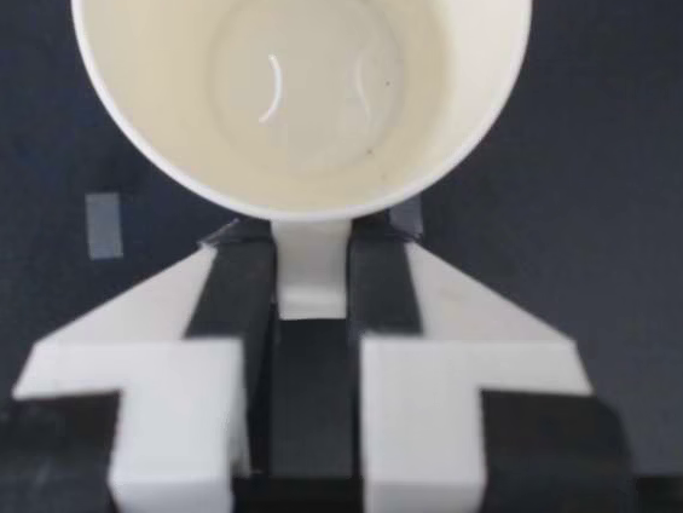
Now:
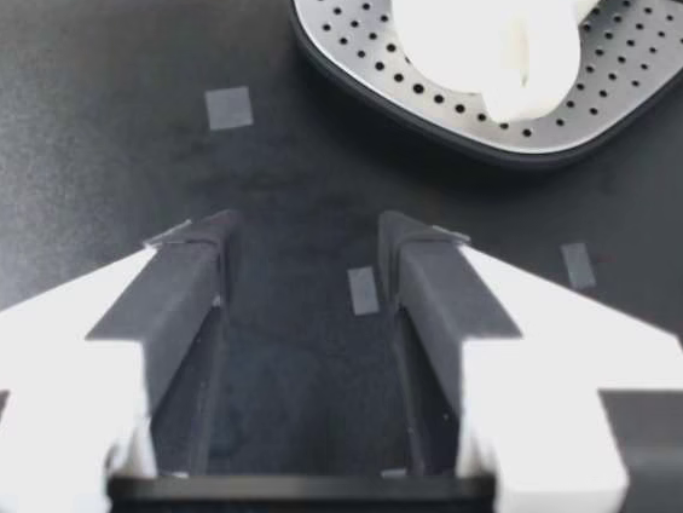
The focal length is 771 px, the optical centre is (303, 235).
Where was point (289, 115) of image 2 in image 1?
out of view
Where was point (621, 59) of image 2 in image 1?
out of view
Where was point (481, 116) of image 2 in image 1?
out of view
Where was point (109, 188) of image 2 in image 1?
out of view
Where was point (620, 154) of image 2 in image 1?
out of view
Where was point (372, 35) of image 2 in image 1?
out of view
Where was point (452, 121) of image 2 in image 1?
out of view
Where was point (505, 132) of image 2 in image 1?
out of view
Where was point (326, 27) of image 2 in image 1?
out of view
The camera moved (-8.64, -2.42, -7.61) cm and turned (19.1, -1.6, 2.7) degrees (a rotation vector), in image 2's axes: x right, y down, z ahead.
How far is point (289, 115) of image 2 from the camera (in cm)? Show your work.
In image 1: out of view, so can't triangulate
Estimated depth ≈ 33.9 cm
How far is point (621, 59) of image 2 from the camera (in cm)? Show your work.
In image 1: out of view, so can't triangulate
Estimated depth ≈ 31.1 cm
